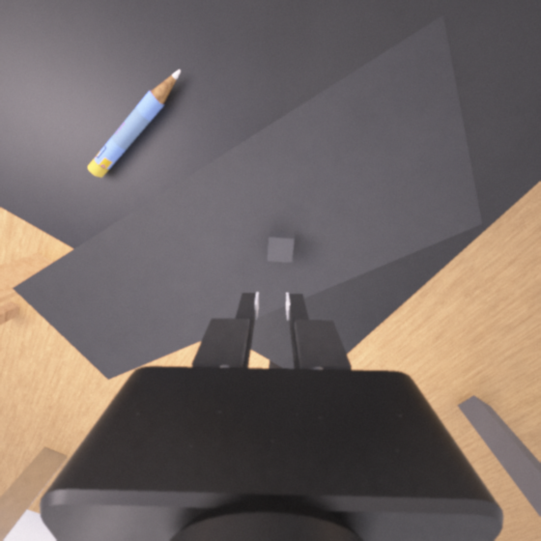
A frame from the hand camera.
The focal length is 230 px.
Q1. If the gripper moves 7.8 centimetres in the direction it points, is it still short of the marker, or not? Yes or no?
A1. Yes

Q2. How far must the arm move sideways so the gripper is aligned with the block?
A2. Roughly 0.8 centimetres right.

Q3. Which way must you shift to be aligned with the marker: left or right?
A3. I'm going with left.

